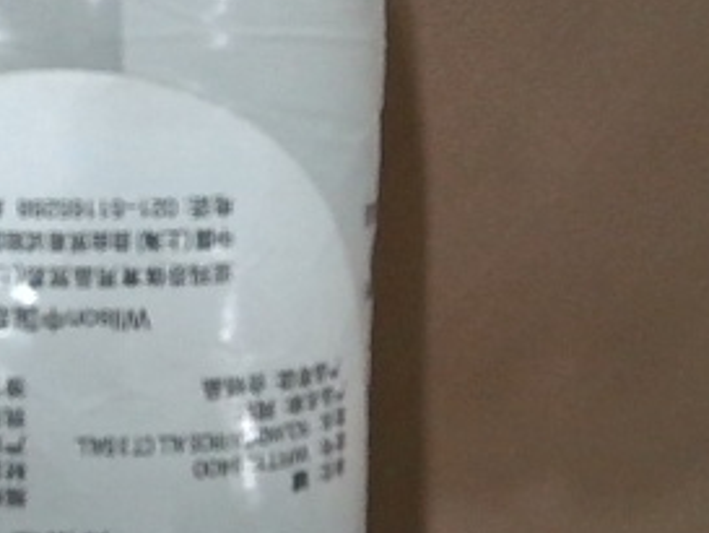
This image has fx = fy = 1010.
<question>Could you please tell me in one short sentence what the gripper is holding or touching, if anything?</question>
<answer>No gripper is visible in the photo, so nothing can be seen being held or touched.</answer>
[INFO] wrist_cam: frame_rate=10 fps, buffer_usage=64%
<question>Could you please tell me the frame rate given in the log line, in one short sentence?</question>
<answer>The frame rate is 10 fps.</answer>
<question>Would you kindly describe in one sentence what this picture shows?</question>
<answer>A slightly blurry close-up shows a shiny whitish package with an upside-down printed label on the left, beside a plain brown surface on the right.</answer>
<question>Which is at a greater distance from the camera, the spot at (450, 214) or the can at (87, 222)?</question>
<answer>spot at (450, 214)</answer>
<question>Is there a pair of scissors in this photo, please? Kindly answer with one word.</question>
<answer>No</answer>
